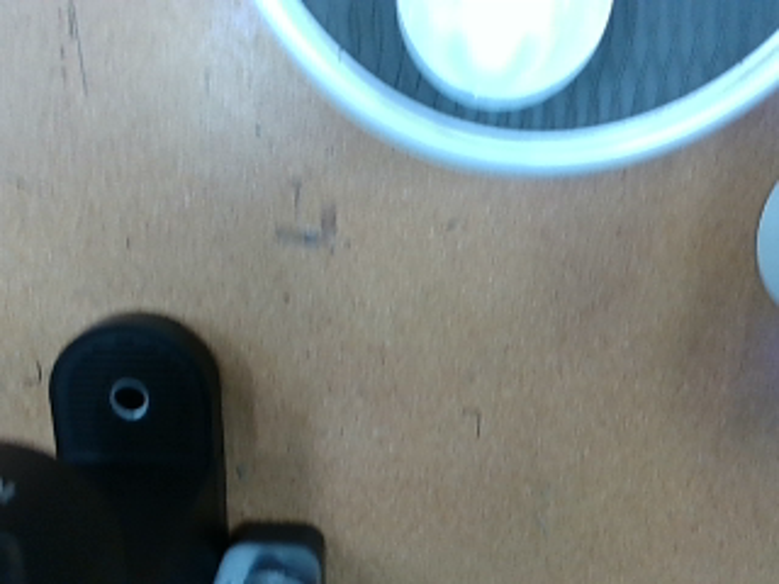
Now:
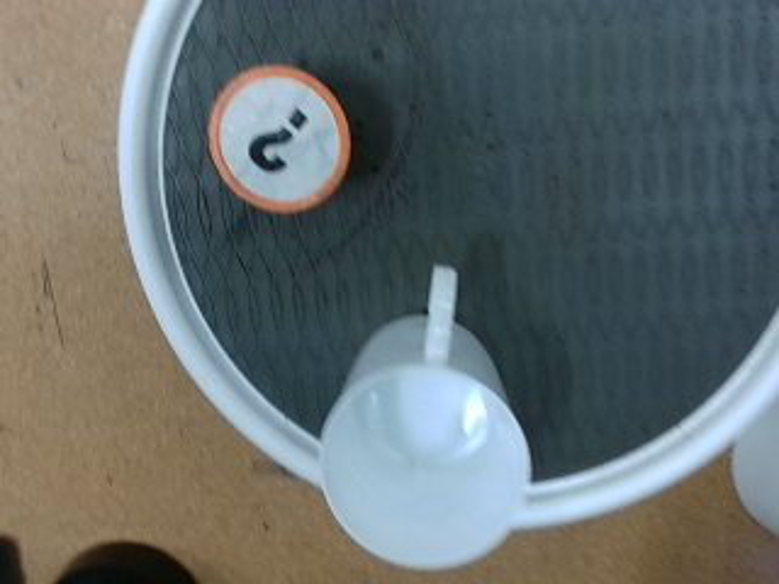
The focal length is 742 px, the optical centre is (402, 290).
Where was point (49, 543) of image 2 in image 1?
[62, 312]
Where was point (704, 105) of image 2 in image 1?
out of view
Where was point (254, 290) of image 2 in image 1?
out of view
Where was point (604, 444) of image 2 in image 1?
[665, 86]
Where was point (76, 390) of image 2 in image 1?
[98, 143]
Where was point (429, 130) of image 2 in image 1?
out of view
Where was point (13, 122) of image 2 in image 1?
out of view
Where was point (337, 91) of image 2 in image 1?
out of view
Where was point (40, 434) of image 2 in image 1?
[58, 190]
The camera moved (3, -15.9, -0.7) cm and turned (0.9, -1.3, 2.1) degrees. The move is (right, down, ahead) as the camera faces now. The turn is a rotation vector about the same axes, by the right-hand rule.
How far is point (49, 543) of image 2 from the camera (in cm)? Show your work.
Match in image 1: (62, 312)
Lens distortion: small
Without the rotation = (62, 312) rotated by (-0.9, 1.3, -2.1) degrees = (83, 335)
Shift in y = 335 - 543 = -208 px
Pixels from centre = 335 - 290 = 45 px
Depth = (focal length * move down - pixels from centre * move ahead) / shift = (742 * (-15.9) - 45 * (-0.7)) / (-208) = (-11797.8 - (-31.5)) / (-208) = -11766.3 / (-208) = 56.6 cm
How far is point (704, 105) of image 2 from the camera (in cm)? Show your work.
Match in image 1: out of view, so can't triangulate
Depth by eye ~ 30.1 cm
